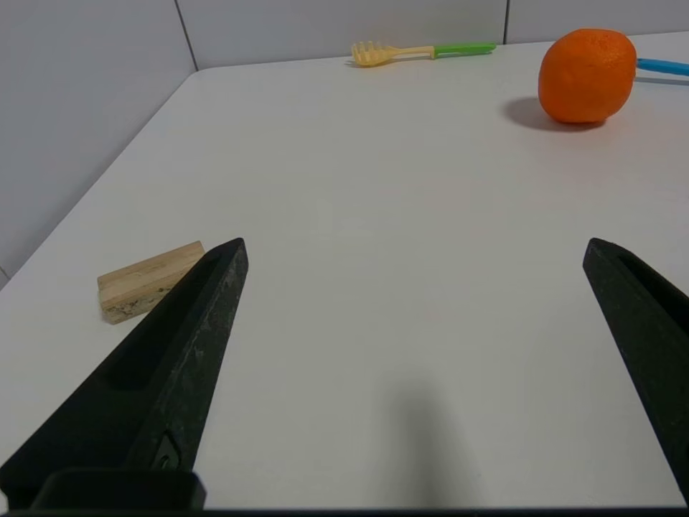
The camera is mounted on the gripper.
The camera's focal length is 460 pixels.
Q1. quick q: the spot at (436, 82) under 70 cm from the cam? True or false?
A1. true

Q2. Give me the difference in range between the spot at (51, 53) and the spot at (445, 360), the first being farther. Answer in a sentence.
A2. It's 14.2 cm farther away.

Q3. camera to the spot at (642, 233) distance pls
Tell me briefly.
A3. Around 28.4 cm.

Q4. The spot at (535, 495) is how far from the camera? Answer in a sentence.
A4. It's about 18.7 cm away.

